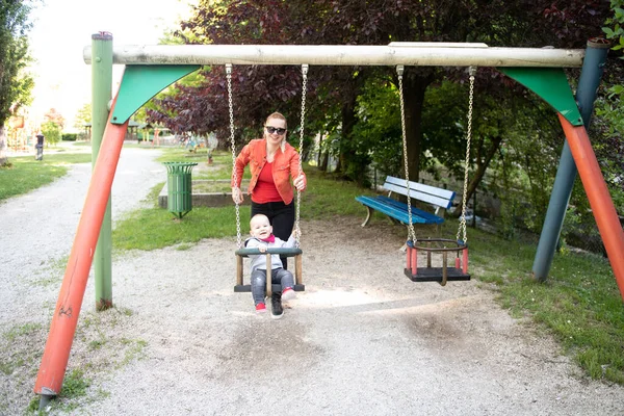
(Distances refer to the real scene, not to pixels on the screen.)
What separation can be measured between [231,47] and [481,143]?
7.89 meters

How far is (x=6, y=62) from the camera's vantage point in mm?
17562

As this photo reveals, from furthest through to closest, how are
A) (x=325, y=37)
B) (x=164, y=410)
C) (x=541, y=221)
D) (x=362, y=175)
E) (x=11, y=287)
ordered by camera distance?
1. (x=362, y=175)
2. (x=541, y=221)
3. (x=325, y=37)
4. (x=11, y=287)
5. (x=164, y=410)

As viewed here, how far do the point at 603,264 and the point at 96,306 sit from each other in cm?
735

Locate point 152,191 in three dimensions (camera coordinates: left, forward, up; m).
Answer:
(4.10, 13.88, 0.41)

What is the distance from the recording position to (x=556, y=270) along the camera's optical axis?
6.99 meters

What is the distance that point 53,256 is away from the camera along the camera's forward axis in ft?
24.7

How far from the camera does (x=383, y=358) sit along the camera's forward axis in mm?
4367

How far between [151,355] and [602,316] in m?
4.23

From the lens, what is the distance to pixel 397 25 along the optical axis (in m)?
7.31

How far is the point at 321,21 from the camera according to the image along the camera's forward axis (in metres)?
7.52

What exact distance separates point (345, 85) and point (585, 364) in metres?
5.79

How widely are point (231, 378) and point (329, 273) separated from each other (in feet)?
9.62

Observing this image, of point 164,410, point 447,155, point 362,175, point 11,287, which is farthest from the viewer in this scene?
point 362,175

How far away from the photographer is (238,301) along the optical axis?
5.71m

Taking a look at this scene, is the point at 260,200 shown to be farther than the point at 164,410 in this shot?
Yes

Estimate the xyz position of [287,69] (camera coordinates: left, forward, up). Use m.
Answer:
(0.32, 7.15, 1.84)

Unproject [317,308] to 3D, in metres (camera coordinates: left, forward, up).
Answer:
(-0.06, 5.49, -1.02)

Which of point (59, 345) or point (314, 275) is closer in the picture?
point (59, 345)

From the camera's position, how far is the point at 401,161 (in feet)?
39.4

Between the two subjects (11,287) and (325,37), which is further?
(325,37)

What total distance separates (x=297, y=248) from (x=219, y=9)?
17.9 feet

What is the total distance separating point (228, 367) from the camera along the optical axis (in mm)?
4176
